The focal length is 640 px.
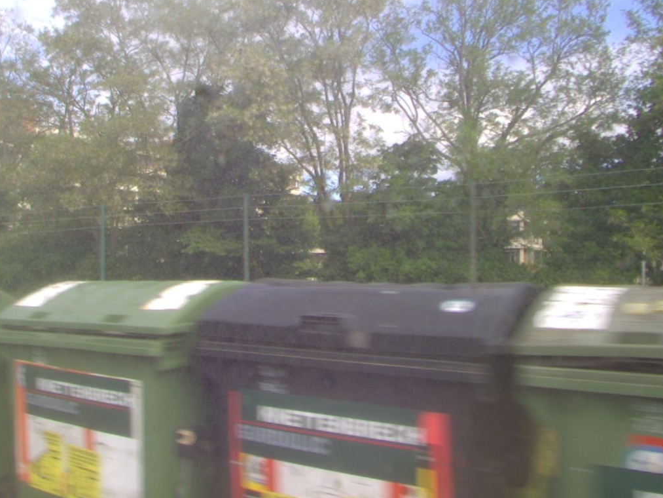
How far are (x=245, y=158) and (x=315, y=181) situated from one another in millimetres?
5430

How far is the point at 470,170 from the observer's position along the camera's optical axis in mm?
18704

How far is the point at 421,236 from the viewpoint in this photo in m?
20.6

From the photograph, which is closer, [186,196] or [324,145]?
[324,145]

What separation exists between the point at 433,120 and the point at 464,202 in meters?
2.91

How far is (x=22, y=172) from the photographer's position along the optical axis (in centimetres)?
2646

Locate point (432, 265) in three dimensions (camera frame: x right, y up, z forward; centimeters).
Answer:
(290, -46, 1891)

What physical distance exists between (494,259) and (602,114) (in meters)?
5.19

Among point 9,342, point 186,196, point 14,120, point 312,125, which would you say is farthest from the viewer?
point 14,120

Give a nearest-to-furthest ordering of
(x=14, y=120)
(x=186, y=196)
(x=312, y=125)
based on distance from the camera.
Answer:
(x=312, y=125) → (x=186, y=196) → (x=14, y=120)

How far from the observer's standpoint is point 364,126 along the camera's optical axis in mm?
22436

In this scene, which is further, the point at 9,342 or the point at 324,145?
the point at 324,145

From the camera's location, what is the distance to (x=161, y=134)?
20887mm

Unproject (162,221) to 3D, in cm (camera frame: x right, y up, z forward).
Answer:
(-624, 97, 2324)

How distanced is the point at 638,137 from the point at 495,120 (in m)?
4.48

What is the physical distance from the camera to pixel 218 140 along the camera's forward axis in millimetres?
25225

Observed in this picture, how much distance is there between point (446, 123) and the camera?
1950cm

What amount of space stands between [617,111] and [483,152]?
575 cm

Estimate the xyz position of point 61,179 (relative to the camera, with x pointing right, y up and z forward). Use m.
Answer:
(-10.37, 2.56, 23.90)

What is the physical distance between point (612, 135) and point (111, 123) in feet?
55.2

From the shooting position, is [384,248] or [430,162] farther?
[430,162]

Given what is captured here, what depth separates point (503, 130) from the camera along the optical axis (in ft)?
71.1

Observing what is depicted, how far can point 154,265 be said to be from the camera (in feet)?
86.1
